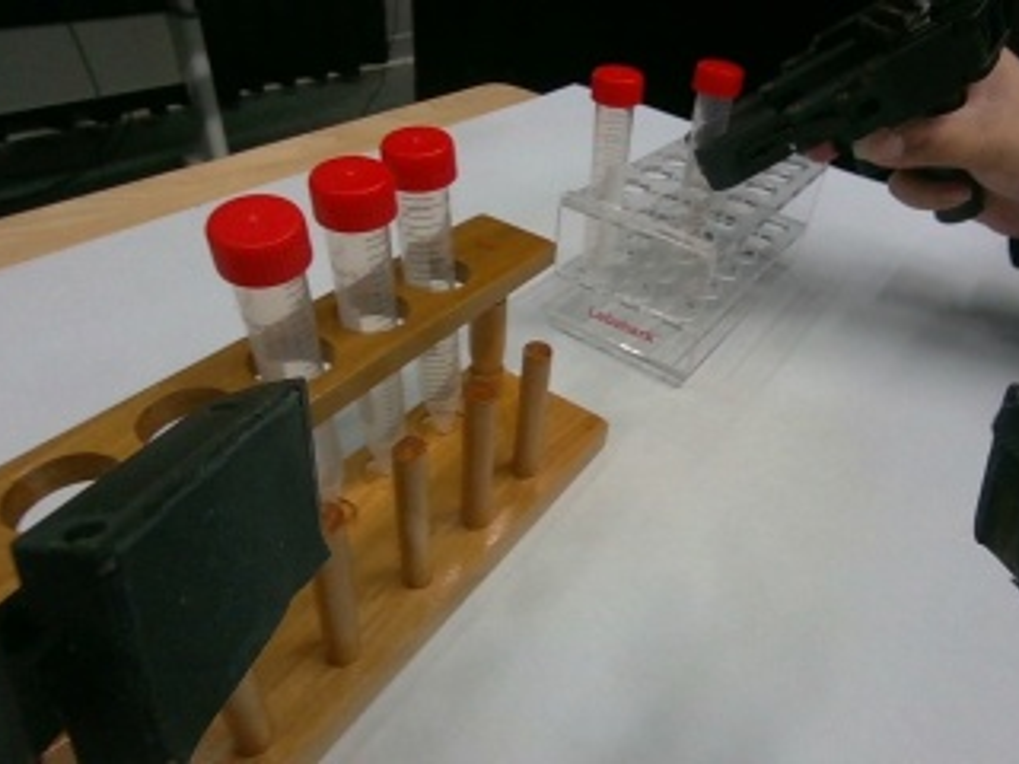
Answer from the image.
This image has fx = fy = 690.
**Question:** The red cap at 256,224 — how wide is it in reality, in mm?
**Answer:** It's about 19 millimeters across.

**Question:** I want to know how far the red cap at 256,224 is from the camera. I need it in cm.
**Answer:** Roughly 14.9 centimeters.

